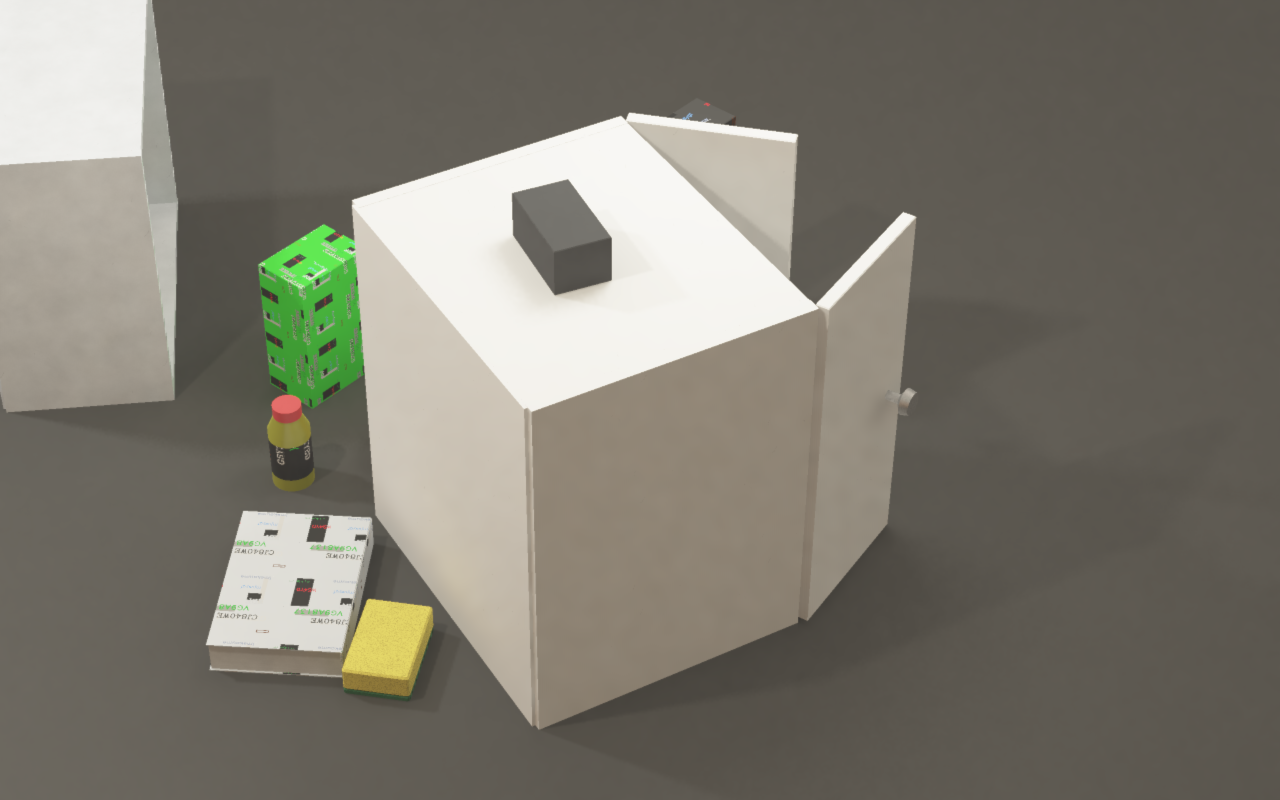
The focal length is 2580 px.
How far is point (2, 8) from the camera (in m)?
2.822
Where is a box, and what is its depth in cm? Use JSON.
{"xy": [562, 237], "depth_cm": 230.0}
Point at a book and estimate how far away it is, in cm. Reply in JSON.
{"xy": [291, 594], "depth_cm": 252.7}
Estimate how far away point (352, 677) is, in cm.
245.7
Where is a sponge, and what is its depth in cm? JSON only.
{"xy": [388, 650], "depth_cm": 247.4}
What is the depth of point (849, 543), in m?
2.579
